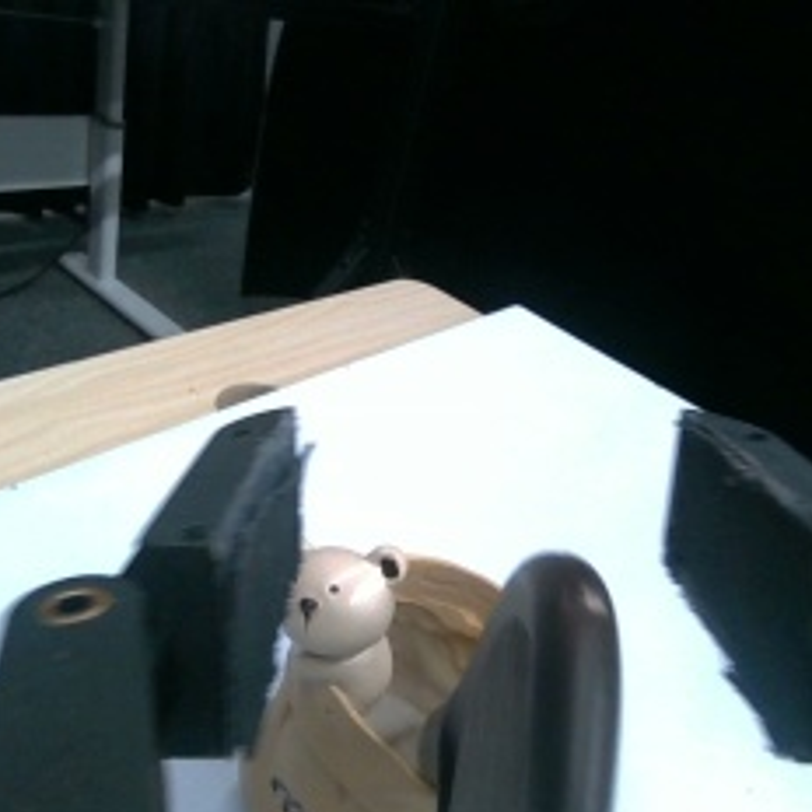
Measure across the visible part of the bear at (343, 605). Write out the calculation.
Real size ≈ 3.1 cm
Edge pixels: (332, 682), (352, 551)
Apparent size = sqrt((352 - 332)^2 + (682 - 551)^2) = 133 px
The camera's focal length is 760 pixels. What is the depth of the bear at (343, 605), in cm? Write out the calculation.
Depth = focal length * real size / apparent size = 760 * 3.1 / 133 = 17.7 cm
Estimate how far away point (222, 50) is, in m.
2.020
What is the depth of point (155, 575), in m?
0.071
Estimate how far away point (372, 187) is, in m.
1.520
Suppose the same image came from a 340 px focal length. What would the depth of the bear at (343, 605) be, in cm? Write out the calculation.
Depth = focal length * real size / apparent size = 340 * 3.1 / 133 = 7.9 cm
